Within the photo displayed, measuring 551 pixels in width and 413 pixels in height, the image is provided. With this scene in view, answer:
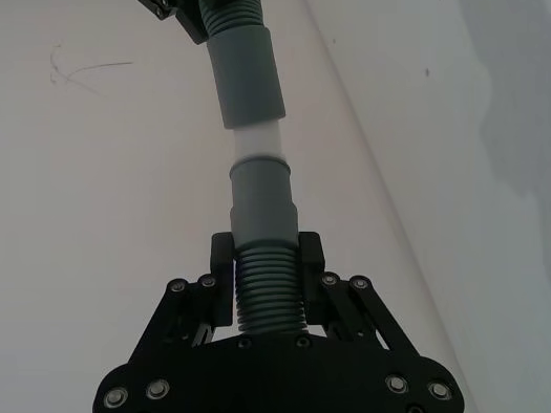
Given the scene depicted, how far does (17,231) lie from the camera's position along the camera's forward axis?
18.94 inches

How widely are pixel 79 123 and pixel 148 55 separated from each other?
0.134 m

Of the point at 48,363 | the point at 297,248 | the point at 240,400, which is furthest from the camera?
the point at 48,363

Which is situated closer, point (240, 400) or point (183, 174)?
point (240, 400)

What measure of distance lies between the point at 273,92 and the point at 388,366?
0.391 feet

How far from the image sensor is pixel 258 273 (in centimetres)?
16.1

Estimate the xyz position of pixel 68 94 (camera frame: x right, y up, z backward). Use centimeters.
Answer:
(-27.5, 14.8, -52.8)

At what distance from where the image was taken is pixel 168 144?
540 millimetres

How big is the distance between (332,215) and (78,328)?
0.331 m

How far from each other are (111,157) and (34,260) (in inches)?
6.08

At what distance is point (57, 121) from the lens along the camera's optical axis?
51.8cm

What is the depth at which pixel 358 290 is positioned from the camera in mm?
147

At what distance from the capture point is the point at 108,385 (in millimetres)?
104

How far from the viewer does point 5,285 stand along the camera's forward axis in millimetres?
464

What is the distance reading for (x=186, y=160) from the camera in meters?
0.531

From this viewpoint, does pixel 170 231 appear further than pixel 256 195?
Yes

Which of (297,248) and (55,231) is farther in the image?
(55,231)

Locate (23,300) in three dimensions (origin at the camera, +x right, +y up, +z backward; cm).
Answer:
(-29.4, -11.0, -46.3)

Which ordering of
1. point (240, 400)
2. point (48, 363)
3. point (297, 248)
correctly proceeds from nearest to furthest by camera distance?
point (240, 400)
point (297, 248)
point (48, 363)

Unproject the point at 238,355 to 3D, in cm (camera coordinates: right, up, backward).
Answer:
(-1.0, -4.0, -11.1)

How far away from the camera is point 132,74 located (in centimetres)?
54.5

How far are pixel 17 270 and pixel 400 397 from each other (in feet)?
1.636

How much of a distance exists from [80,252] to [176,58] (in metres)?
0.290
